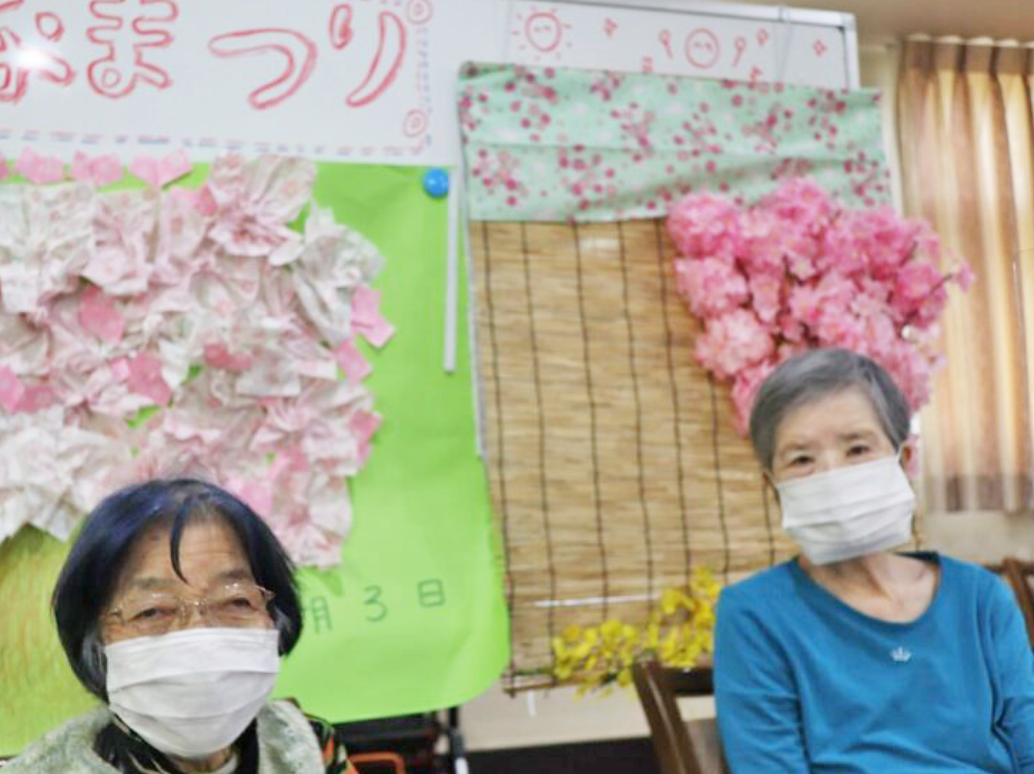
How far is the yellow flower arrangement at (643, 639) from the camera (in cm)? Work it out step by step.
Edges: (550, 676), (716, 605)
Actual size ~ 38.8 cm
Size in the image = sqrt((716 - 550)**2 + (676 - 605)**2) = 181 px
Focal length ~ 1330 px
Distance = focal length * actual size / size in the image = 1330 * 38.8 / 181 = 285.1 cm
